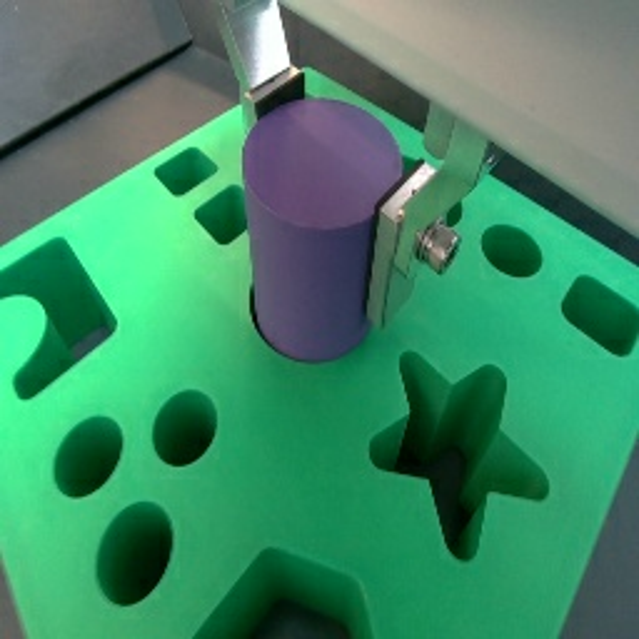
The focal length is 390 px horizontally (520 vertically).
[request] What's the z-distance of pixel [123, 378] from the camera in centimeters? Return JSON.
[reply] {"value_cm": 14.6}
[request] If I drew a straight line from pixel [116, 350] to pixel [123, 378], how long would it be in centimeters? Return JSON.
[reply] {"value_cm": 1.1}
[request] What's the distance to pixel [348, 433] from the camera position in centimeters? Return JSON.
[reply] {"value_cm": 13.5}
[request] If you measured from the camera, would pixel [565, 413] or pixel [502, 33] be closer? Return JSON.
[reply] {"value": "pixel [502, 33]"}
